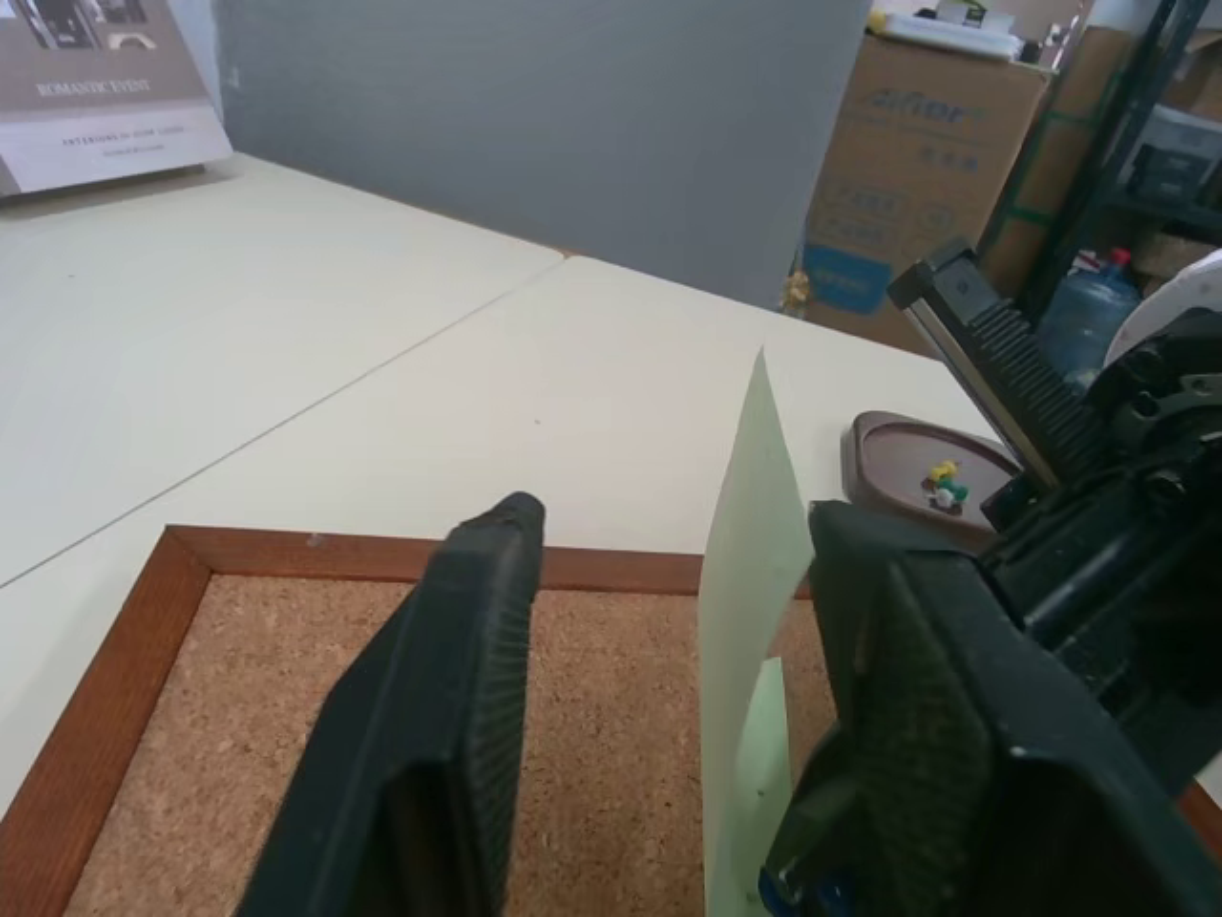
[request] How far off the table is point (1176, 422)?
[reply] Approximately 130 mm
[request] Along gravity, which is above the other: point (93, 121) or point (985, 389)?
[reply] Point (985, 389)
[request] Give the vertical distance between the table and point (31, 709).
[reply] Approximately 0 mm
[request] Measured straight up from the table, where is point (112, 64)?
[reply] Approximately 72 mm
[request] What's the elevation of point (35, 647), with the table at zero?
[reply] Approximately 0 mm
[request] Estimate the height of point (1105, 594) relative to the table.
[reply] Approximately 117 mm
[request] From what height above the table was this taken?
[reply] Approximately 169 mm
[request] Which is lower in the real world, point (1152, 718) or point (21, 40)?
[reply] Point (21, 40)
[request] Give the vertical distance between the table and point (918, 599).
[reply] Approximately 124 mm
